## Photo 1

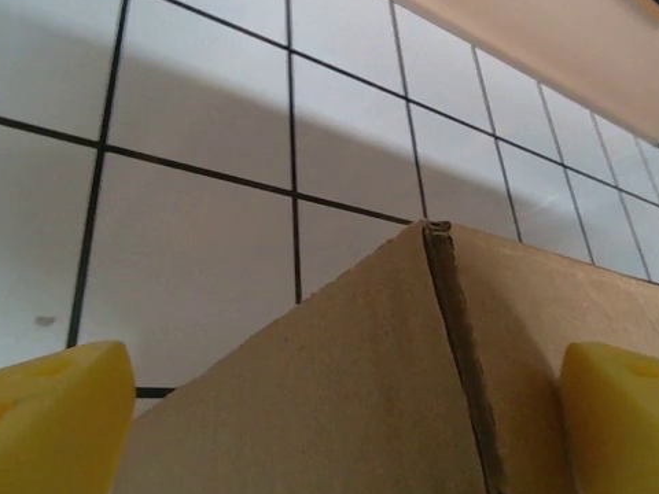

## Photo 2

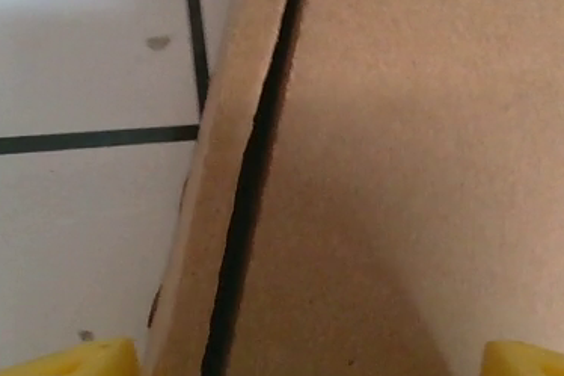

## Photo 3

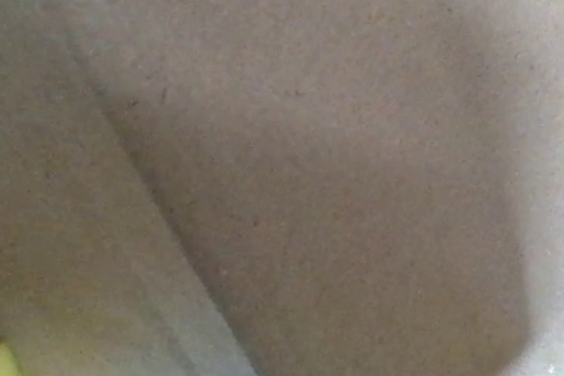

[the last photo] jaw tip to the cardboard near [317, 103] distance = 5 centimetres.
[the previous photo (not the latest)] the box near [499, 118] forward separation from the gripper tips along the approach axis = 4 centimetres.
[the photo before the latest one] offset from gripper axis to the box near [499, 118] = Right by 4 centimetres, up by 2 centimetres.
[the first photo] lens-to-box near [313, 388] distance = 11 centimetres.
